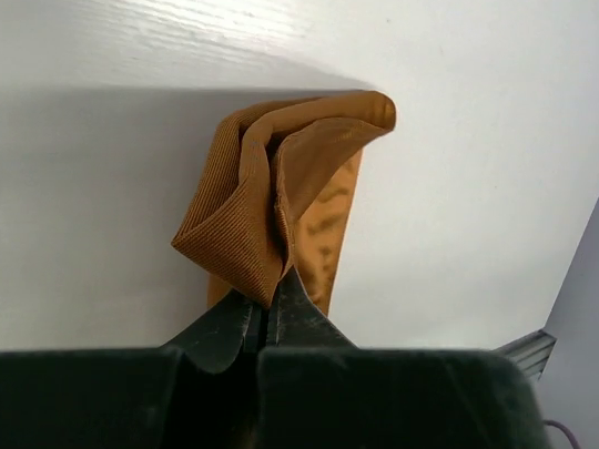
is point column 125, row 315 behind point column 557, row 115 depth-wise No
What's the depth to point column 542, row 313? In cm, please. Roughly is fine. Approximately 66 centimeters
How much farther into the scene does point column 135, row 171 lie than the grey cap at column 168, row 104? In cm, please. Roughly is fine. No grey cap in view
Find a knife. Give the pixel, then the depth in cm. Not found
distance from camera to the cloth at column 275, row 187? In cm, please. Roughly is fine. Approximately 14 centimeters
